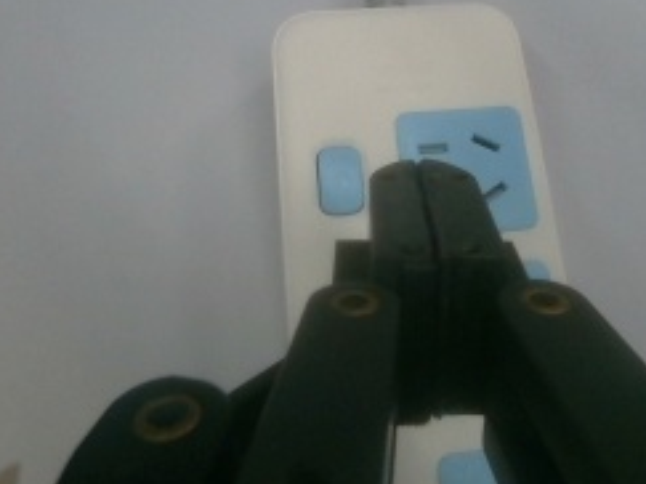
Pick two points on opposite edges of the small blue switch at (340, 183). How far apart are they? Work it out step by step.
True size ≈ 1.8 cm
Endpoints: (340, 147), (340, 214)
Size in the image = 214 - 147 = 67 px
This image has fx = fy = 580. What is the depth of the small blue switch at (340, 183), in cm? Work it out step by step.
Distance from the camera = focal length · true size / size in the image = 580 · 1.8 / 67 = 15.6 cm
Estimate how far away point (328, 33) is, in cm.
16.2
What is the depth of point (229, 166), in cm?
17.8
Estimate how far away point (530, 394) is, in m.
0.06
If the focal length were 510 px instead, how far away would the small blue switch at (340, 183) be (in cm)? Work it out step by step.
Distance from the camera = focal length · true size / size in the image = 510 · 1.8 / 67 = 13.7 cm
